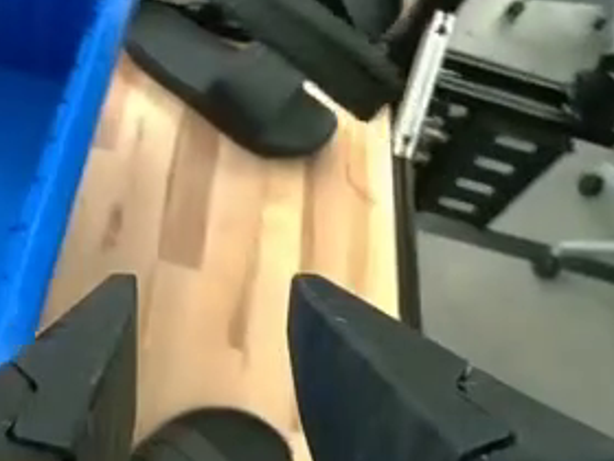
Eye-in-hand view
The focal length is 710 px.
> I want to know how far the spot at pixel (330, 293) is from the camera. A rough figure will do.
99 millimeters
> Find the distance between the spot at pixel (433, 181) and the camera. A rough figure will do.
958 millimeters
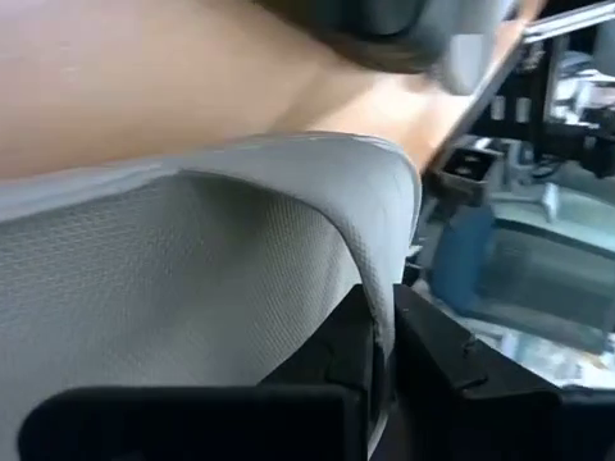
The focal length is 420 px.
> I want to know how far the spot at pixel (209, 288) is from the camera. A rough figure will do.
154 millimeters
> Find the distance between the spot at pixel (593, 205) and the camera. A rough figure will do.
2329 millimeters
